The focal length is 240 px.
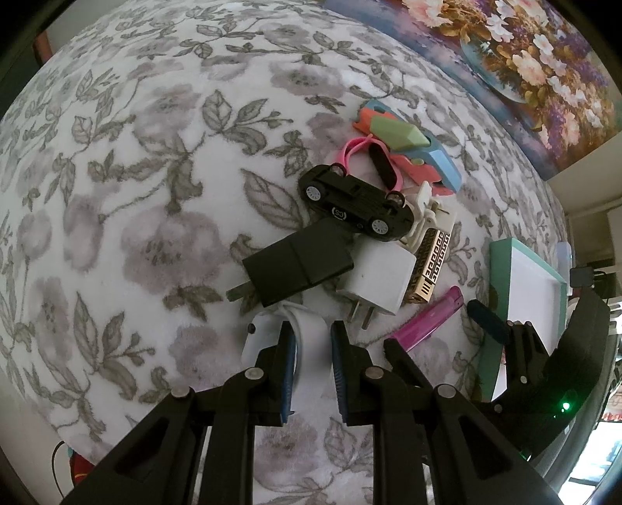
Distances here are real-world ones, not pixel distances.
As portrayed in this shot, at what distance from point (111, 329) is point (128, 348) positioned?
1.8 cm

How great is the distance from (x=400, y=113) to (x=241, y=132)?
0.546 feet

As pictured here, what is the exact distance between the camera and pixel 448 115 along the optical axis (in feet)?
0.793

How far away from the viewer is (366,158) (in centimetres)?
18.5

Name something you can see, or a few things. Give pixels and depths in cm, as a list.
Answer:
- floral cloth (163,202): 13.7 cm

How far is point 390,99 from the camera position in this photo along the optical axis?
21.3 centimetres

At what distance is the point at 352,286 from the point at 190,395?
103 millimetres

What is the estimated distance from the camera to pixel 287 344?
95mm

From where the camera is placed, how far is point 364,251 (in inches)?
5.62

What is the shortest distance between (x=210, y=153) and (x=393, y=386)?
17.5cm

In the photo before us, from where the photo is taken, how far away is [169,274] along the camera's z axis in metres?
0.131

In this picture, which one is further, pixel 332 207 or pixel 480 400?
pixel 480 400

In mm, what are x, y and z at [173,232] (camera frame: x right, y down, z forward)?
(-89, -14, 136)

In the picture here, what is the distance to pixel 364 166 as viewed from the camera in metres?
0.183

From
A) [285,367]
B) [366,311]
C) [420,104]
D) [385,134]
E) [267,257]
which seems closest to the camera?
[285,367]

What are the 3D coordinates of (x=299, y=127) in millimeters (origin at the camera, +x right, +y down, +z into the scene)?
(-9, -101, 175)

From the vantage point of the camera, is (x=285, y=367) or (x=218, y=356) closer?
(x=285, y=367)

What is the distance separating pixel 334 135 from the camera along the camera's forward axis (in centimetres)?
18.2
